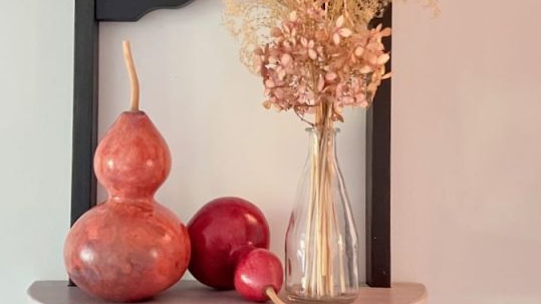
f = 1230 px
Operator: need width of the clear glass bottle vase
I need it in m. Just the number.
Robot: 0.07
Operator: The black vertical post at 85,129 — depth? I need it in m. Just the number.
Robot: 1.40
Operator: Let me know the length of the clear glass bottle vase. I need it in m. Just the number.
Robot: 0.19
